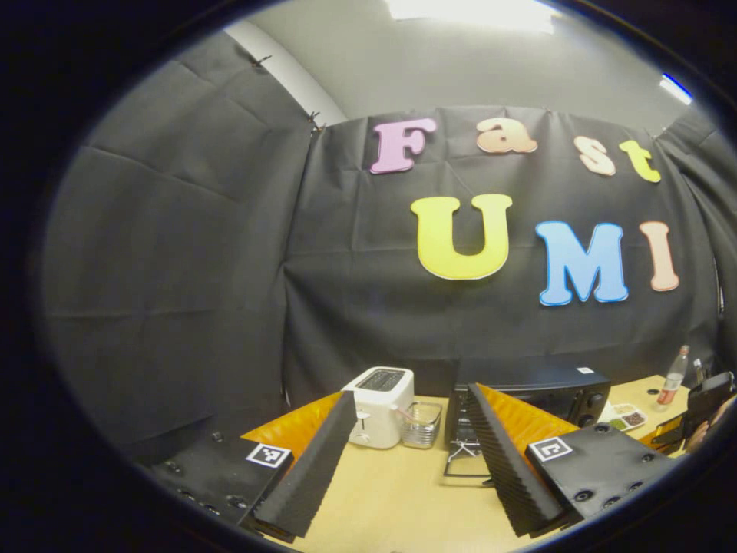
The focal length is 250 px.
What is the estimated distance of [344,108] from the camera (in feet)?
7.53

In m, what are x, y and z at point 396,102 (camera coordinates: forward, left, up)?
(2.063, -0.215, 2.189)

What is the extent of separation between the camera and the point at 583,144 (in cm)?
62.3

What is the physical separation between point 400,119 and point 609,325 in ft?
4.67

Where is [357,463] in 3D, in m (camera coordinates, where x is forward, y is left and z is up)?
(0.382, 0.045, -0.453)

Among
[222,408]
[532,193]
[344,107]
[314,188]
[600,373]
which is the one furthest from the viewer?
[344,107]

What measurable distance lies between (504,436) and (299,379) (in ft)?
3.22

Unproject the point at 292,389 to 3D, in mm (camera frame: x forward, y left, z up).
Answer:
(902, 335, -528)

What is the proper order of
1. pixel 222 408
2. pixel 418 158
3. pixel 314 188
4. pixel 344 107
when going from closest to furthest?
pixel 222 408
pixel 418 158
pixel 314 188
pixel 344 107

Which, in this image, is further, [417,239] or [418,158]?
[418,158]

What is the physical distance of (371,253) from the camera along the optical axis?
882 mm

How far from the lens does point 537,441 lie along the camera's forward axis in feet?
0.19

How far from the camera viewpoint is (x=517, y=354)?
24.96 inches

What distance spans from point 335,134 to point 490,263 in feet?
3.73

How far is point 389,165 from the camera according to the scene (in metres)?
0.98

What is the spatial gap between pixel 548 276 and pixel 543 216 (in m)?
0.25

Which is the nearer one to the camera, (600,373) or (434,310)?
(600,373)

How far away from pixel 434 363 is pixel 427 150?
980 mm

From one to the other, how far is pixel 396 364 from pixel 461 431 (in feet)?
1.27

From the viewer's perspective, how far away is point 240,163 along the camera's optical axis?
75.8 cm

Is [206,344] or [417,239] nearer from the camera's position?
[206,344]

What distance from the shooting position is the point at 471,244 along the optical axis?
0.76 meters

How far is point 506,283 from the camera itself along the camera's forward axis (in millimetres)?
692
